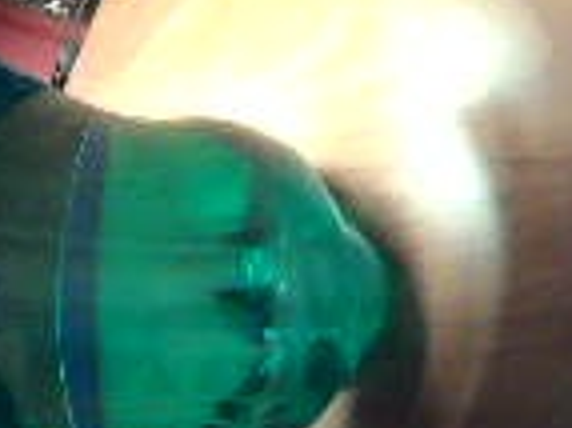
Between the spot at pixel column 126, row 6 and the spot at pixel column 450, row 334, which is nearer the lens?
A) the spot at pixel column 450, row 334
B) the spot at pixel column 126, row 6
A
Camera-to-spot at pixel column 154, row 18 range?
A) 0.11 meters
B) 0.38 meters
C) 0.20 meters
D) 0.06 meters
C
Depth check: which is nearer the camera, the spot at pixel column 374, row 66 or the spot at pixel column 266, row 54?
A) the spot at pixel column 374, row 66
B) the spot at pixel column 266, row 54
A
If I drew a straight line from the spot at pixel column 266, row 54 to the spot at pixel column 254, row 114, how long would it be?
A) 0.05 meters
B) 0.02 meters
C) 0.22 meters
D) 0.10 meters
B
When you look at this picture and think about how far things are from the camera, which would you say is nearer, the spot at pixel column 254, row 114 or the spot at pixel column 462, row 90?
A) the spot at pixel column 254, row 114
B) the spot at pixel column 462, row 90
B
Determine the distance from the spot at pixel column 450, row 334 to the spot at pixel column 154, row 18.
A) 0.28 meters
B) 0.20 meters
A
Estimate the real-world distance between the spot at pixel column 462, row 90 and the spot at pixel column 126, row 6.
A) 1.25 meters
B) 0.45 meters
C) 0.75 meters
B
